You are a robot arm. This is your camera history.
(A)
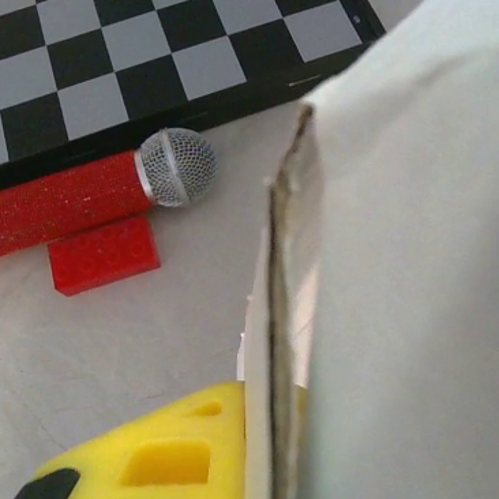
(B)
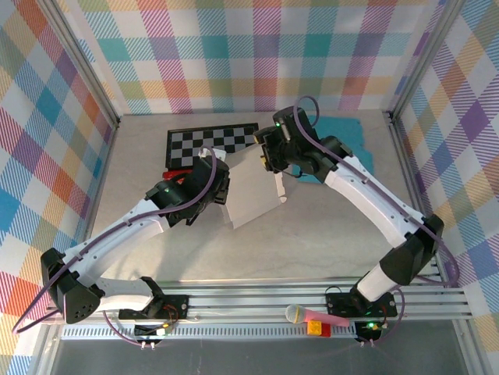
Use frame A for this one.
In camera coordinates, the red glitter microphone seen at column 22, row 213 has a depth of 0.324 m.
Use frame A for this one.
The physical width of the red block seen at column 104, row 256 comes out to 0.035 m.
